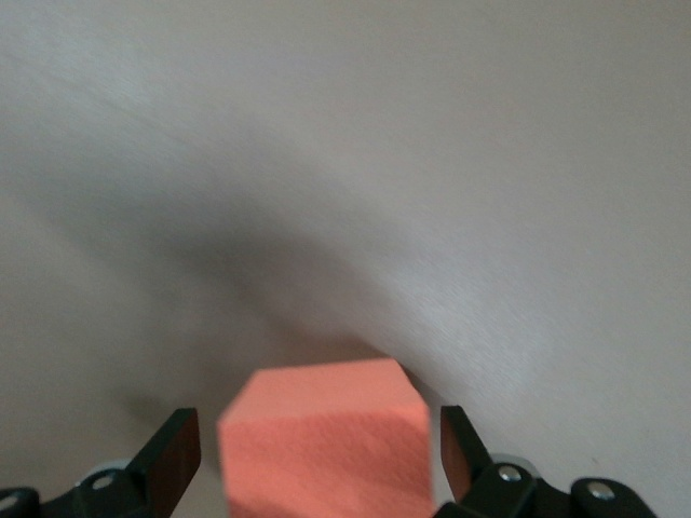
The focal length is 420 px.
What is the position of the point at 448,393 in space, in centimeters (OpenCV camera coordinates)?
(4.3, 5.7, 17.8)

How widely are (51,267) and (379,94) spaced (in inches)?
6.21

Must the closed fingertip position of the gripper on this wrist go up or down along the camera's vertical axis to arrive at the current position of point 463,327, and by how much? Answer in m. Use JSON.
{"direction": "up", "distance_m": 0.031}

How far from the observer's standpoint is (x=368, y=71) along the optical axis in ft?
0.59

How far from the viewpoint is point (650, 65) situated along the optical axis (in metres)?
0.18

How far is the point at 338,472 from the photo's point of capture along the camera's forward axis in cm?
11.5

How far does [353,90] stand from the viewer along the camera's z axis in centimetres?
17.9

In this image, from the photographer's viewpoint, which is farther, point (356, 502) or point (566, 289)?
point (566, 289)

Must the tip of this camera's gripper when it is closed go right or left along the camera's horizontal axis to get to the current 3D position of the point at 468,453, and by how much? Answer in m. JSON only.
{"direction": "right", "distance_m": 0.044}

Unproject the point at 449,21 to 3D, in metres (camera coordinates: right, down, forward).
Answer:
(0.044, -0.105, 0.181)

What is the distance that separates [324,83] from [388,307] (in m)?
0.10

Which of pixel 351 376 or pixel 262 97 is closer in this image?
pixel 351 376

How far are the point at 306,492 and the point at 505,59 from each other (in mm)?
184

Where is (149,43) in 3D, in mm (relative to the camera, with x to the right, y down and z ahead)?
(-85, -93, 178)

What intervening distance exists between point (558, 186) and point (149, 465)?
18.3 cm

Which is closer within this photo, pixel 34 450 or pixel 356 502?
pixel 356 502

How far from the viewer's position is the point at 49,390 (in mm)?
174

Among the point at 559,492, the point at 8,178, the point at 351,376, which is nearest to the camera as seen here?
the point at 559,492

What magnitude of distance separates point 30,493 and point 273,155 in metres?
0.14

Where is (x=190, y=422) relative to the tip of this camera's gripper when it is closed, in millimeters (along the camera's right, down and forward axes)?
(-42, -5, -24)

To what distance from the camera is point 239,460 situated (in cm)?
11.4

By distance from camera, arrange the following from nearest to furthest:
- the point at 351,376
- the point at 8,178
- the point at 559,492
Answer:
the point at 559,492 < the point at 351,376 < the point at 8,178

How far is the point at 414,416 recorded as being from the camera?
0.382ft

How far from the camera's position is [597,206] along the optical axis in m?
0.18

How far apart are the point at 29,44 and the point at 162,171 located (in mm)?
78

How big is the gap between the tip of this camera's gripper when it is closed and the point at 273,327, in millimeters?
40

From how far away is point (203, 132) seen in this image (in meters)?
0.18
